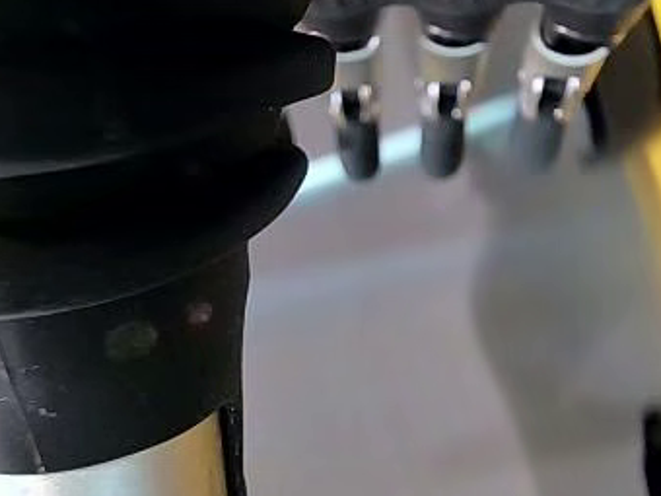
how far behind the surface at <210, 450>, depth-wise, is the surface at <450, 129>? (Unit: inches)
3.7 inches
